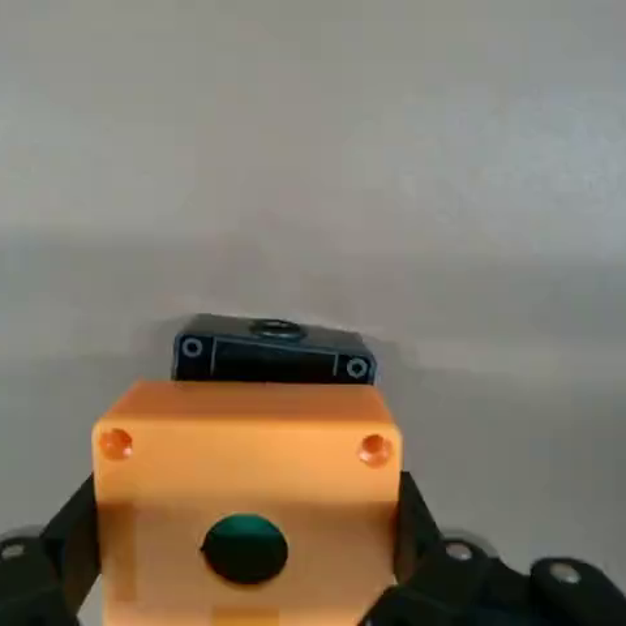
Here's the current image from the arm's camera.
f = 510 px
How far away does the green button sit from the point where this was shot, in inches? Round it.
5 in.
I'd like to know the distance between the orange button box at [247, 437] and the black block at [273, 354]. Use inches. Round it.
2 in.
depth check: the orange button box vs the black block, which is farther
The black block.
